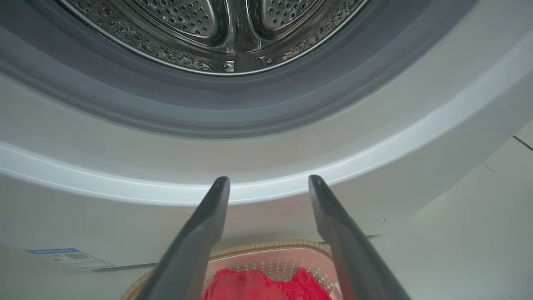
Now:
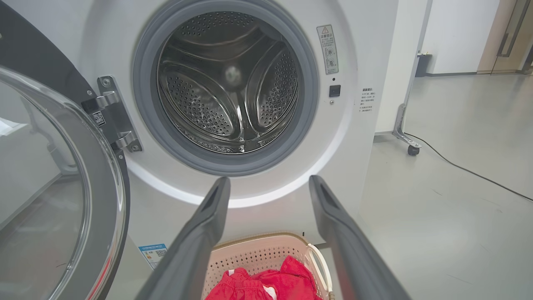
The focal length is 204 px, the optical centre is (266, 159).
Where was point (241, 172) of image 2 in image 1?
[229, 131]
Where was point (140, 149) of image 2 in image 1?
out of view
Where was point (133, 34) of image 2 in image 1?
out of view
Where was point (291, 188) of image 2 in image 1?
[339, 170]
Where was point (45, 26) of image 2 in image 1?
out of view
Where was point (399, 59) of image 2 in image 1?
out of view
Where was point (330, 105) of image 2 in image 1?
out of view
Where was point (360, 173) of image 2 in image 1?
[485, 153]
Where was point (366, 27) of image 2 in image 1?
out of view
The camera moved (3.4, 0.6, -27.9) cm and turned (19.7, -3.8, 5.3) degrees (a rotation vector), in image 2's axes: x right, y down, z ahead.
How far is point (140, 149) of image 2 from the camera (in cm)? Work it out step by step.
Same point in image 1: out of view, so can't triangulate
Estimated depth ≈ 38.8 cm
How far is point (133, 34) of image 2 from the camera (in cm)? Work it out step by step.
Same point in image 1: out of view, so can't triangulate
Estimated depth ≈ 29.6 cm
